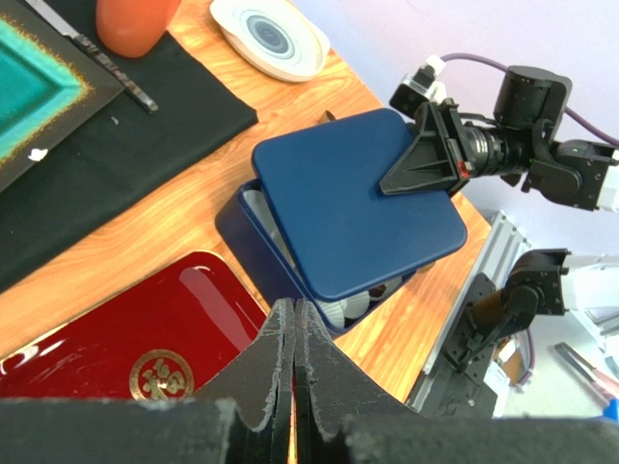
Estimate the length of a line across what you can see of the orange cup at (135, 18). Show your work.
Actual size ≈ 8.2 cm
Opposite edges: (96, 18), (172, 18)
Size in the image = 172 - 96 = 76 px
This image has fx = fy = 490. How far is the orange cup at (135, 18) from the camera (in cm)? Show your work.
Depth = focal length · actual size / size in the image = 490 · 8.2 / 76 = 52.9 cm
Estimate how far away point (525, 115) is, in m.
0.522
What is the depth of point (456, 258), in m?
0.760
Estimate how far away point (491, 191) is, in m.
0.913
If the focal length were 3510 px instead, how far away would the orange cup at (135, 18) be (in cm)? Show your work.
Depth = focal length · actual size / size in the image = 3510 · 8.2 / 76 = 378.7 cm
